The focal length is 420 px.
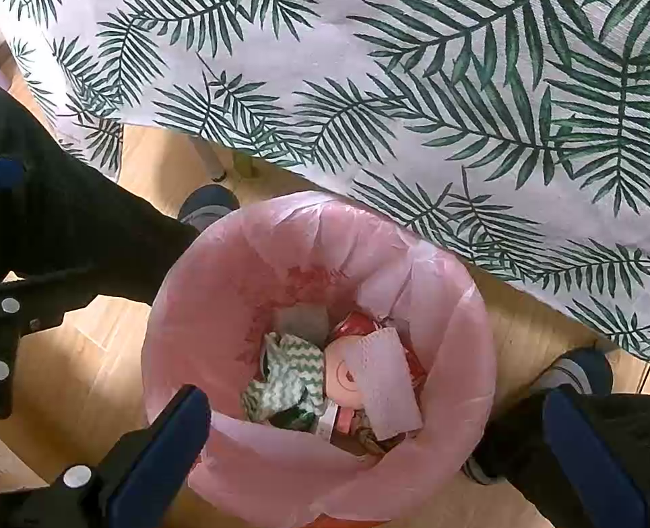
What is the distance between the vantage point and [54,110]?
0.41 m

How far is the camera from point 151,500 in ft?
0.25

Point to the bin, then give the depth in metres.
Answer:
(319, 377), 0.515 metres

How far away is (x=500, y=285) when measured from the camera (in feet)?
2.06

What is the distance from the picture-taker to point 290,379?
527mm

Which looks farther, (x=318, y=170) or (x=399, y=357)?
(x=399, y=357)

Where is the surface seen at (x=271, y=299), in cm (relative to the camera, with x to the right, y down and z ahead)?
(-6.7, 4.4, 51.4)

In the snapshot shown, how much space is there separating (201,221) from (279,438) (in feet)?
1.28

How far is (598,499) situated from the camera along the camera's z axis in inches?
2.60

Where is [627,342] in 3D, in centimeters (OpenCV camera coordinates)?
(27.1, 7.1, 29.7)

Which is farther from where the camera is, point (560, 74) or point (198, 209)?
point (198, 209)

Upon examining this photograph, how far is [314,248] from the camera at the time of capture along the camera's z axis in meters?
0.44

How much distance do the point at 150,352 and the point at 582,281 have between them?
1.254ft

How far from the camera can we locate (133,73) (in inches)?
12.71

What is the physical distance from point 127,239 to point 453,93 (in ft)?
1.16

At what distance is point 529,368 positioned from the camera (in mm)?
576

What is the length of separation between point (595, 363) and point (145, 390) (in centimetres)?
60.3

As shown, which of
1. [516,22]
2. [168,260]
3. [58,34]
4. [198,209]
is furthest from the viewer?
[198,209]

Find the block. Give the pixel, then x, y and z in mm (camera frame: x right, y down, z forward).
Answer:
(393, 383), at (82, 147, 492)
